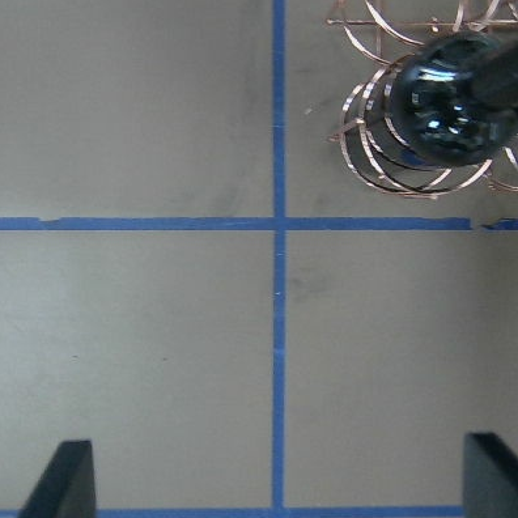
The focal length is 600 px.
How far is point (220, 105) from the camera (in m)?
0.47
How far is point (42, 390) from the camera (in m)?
0.49
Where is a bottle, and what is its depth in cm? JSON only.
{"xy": [457, 103], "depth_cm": 29.7}
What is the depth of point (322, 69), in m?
0.47
